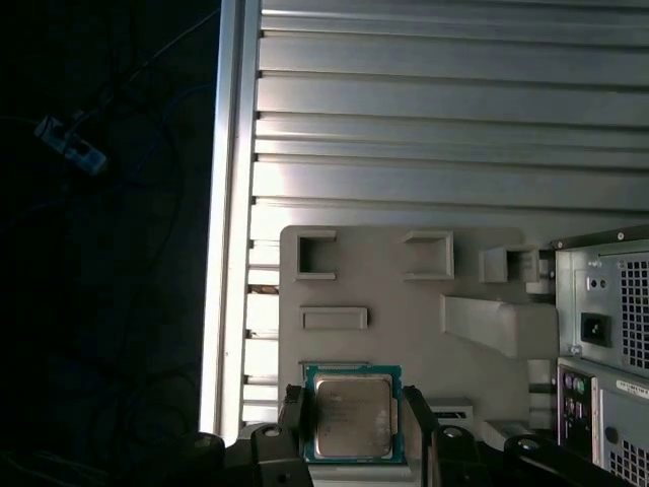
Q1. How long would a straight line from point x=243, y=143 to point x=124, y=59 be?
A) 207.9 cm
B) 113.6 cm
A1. B) 113.6 cm

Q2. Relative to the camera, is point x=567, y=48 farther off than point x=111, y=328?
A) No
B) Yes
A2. A) No

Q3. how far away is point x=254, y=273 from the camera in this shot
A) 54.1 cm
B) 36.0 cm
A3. B) 36.0 cm

